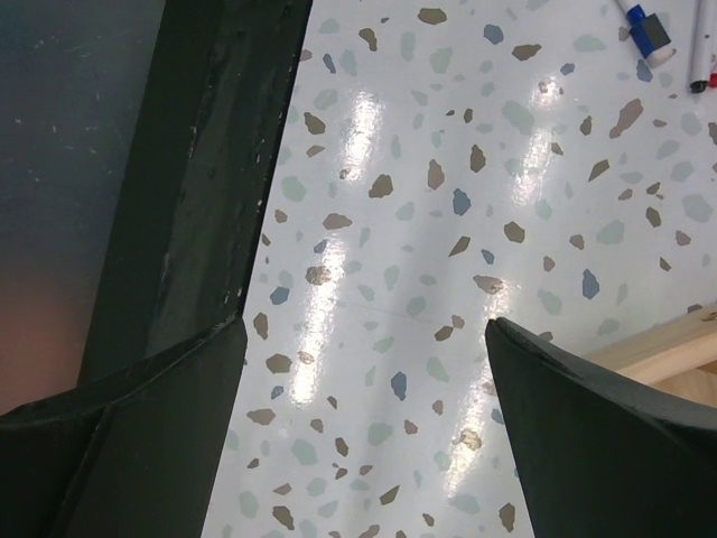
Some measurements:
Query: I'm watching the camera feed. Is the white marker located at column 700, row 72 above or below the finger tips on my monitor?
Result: above
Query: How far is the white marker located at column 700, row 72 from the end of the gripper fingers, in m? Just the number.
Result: 0.298
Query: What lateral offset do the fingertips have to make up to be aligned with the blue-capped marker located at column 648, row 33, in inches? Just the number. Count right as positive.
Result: +7.2
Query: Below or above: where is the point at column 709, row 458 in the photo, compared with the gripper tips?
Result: below
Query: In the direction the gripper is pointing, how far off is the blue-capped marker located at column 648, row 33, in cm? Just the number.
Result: 22.1
